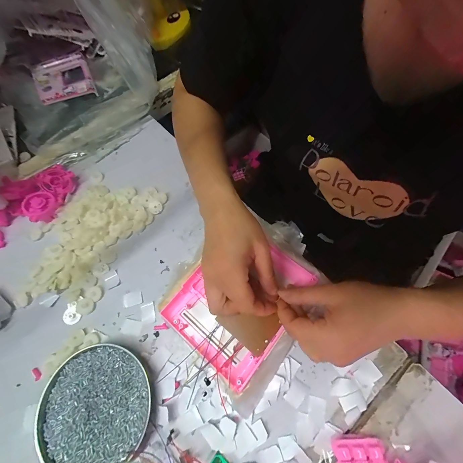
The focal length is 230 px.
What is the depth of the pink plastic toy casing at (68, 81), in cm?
51.2
